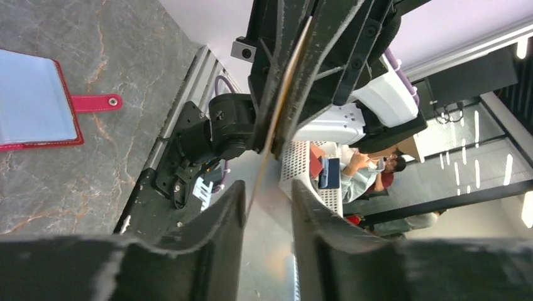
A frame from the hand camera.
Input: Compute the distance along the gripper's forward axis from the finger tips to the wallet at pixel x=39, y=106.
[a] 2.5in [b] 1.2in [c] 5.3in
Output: c
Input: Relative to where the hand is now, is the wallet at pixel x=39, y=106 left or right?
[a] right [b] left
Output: b
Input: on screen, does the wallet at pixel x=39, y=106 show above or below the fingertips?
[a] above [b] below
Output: a
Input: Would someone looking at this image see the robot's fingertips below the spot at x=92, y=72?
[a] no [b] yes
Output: b
